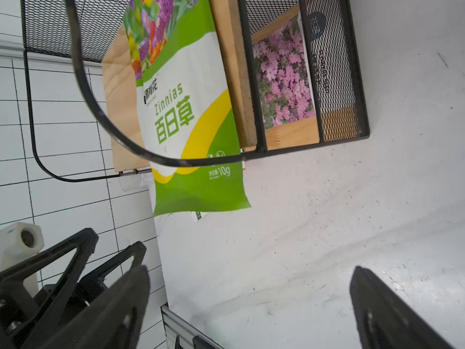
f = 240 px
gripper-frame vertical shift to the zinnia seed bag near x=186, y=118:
up: 3.4 cm
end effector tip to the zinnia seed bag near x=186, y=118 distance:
9.9 cm
